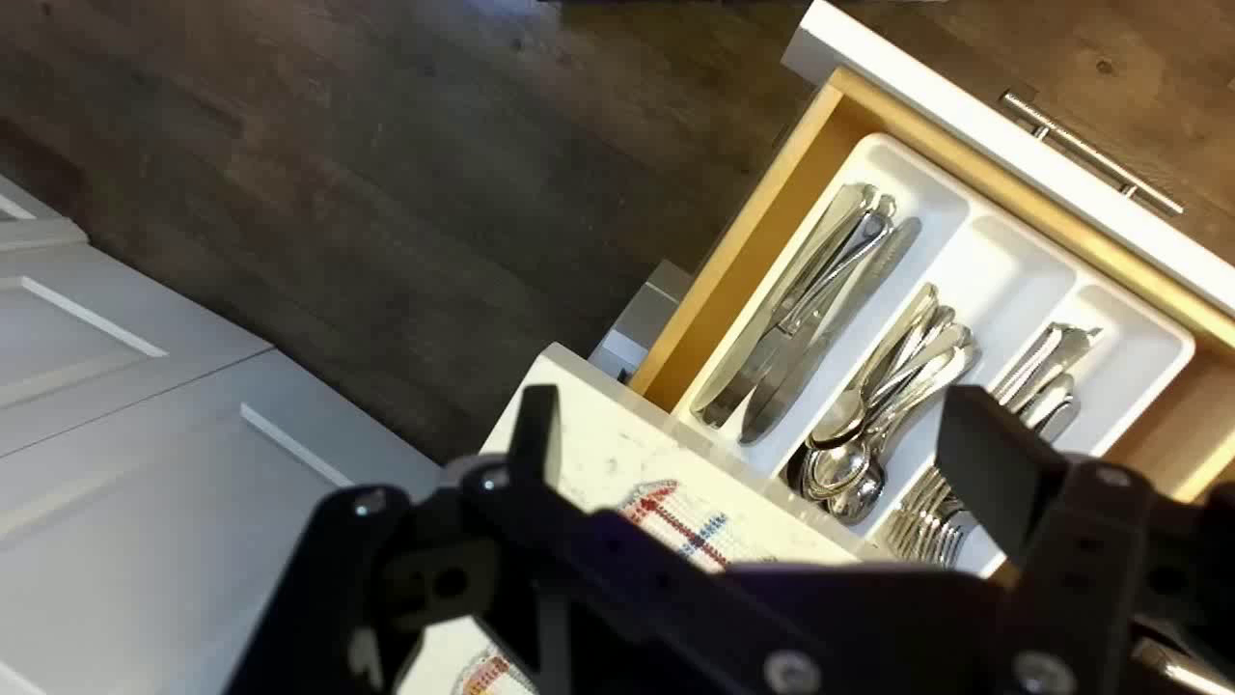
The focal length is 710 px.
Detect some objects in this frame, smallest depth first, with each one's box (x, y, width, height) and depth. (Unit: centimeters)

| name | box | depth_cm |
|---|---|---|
| wooden drawer | [630, 68, 605, 432] | 53.1 |
| white cutlery tray | [672, 133, 522, 410] | 55.2 |
| silver spoon | [825, 343, 155, 182] | 58.2 |
| silver table knife | [740, 218, 180, 225] | 60.2 |
| white cabinet | [0, 351, 438, 344] | 96.8 |
| white cabinet | [0, 244, 269, 212] | 125.6 |

